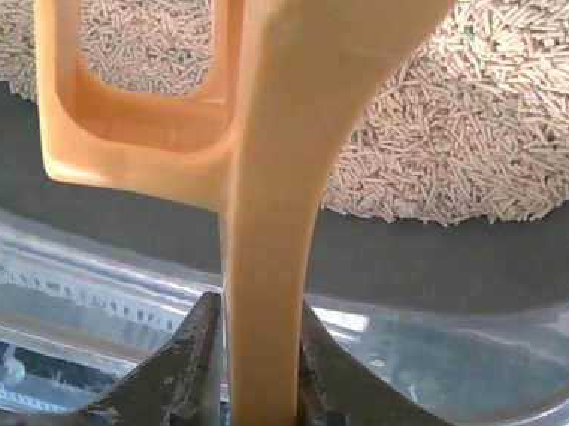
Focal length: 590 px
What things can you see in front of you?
Orange scoop, pale pellets, dark tray, clear plastic bin, gripper fingers
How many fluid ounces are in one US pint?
16 fluid ounces
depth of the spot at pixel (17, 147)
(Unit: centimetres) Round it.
23 centimeters
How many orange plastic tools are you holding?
You are holding one orange plastic tool.
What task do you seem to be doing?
Scooping litter pellets
